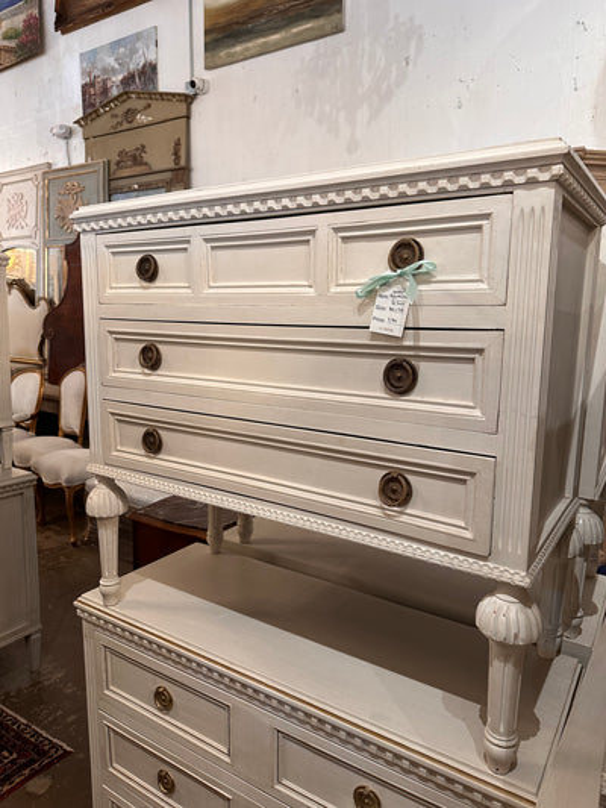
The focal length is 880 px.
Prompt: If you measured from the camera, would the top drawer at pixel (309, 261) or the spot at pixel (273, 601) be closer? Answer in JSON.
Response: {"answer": "top drawer at pixel (309, 261)"}

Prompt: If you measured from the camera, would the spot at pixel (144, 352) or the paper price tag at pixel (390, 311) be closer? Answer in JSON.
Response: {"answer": "paper price tag at pixel (390, 311)"}

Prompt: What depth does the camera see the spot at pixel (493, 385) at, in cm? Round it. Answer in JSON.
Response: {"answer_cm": 145}

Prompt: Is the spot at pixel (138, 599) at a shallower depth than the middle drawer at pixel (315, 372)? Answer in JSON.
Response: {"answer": false}

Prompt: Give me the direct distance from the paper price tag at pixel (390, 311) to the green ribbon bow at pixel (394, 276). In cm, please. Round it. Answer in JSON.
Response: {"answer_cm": 6}

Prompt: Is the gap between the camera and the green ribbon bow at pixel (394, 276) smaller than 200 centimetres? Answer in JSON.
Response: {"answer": true}

